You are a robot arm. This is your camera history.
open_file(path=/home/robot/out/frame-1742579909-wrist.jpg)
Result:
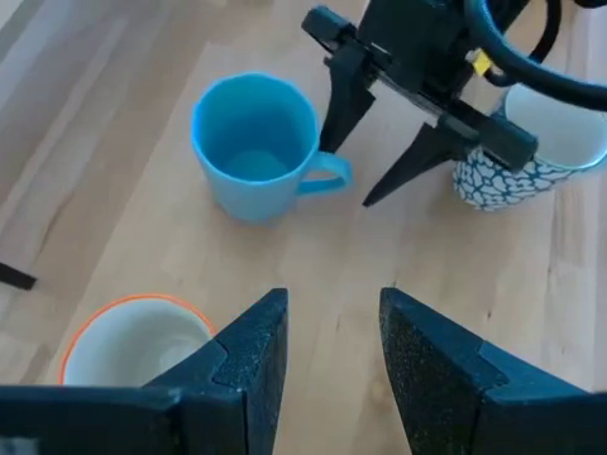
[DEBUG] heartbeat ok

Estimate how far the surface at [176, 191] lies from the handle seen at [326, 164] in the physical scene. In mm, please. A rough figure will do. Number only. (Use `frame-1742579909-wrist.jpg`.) 140
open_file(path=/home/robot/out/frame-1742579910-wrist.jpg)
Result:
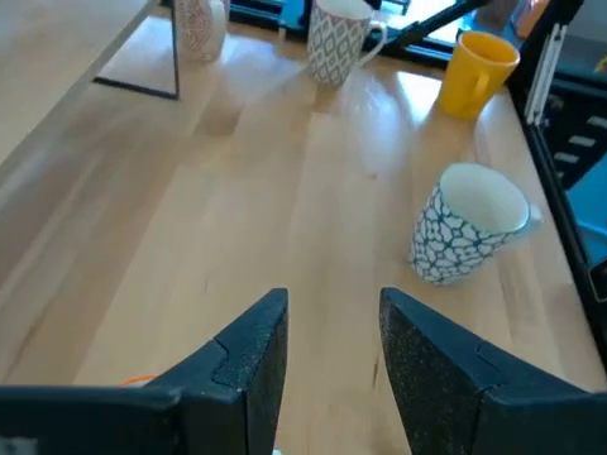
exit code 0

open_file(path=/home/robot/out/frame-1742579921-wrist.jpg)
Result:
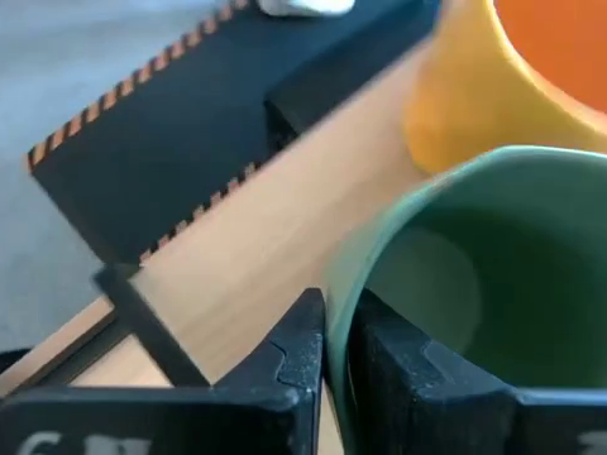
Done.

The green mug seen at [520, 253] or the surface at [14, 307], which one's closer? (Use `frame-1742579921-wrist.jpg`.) green mug seen at [520, 253]
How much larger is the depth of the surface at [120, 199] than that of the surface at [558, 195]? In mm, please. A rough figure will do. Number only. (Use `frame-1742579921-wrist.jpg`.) 1024
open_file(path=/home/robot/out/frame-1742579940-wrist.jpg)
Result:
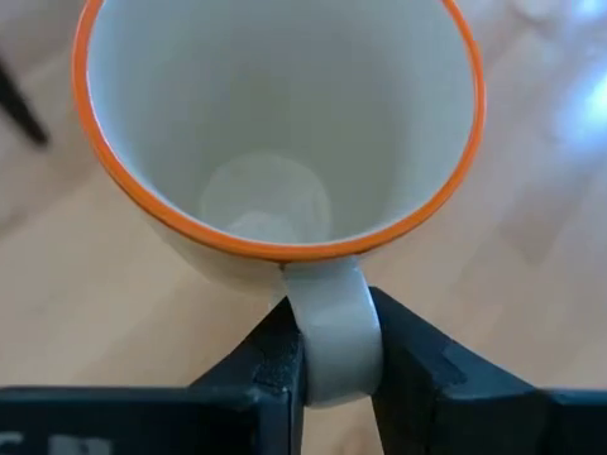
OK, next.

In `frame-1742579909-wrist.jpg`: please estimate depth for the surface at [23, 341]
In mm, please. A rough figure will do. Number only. 301
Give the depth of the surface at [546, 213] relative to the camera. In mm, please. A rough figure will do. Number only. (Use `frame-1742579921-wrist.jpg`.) 109
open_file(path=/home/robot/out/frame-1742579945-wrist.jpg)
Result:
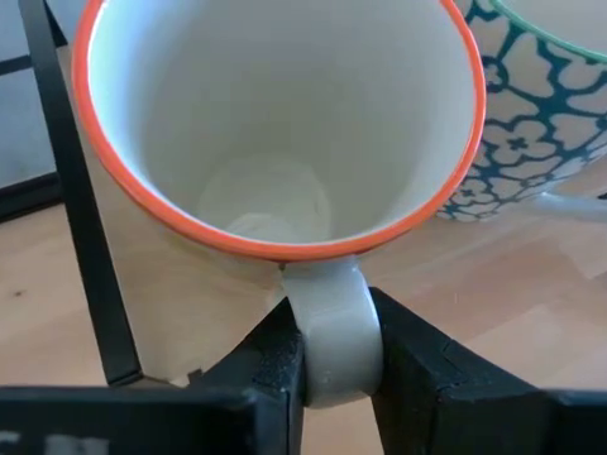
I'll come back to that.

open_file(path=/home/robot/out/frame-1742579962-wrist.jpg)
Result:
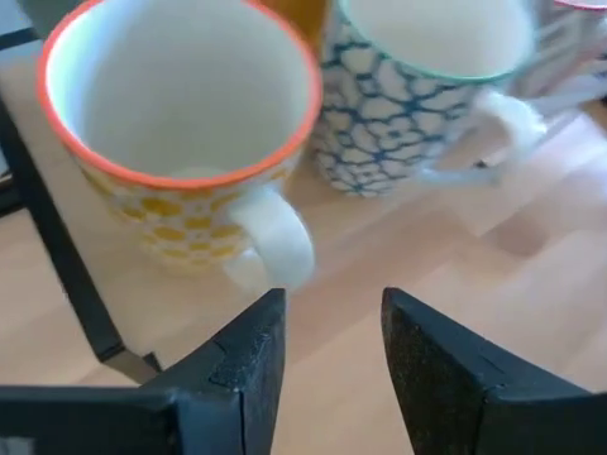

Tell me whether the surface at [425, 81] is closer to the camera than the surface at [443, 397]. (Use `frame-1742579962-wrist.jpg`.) no
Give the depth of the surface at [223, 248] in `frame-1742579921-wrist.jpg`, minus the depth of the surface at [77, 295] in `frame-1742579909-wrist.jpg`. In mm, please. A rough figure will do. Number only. -129
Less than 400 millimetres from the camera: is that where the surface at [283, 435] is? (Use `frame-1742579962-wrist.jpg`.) yes
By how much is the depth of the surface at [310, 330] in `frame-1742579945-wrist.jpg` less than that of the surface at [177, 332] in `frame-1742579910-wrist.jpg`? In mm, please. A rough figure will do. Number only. 267
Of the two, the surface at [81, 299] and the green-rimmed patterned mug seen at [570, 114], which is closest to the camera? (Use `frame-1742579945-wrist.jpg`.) green-rimmed patterned mug seen at [570, 114]
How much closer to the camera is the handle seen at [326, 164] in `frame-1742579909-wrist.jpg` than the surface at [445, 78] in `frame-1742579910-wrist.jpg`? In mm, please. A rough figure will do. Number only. 325
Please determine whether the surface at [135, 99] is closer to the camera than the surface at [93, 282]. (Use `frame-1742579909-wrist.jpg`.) no
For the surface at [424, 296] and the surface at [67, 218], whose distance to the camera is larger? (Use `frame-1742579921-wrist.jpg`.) surface at [67, 218]
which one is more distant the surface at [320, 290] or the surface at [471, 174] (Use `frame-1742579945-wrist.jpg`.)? surface at [471, 174]
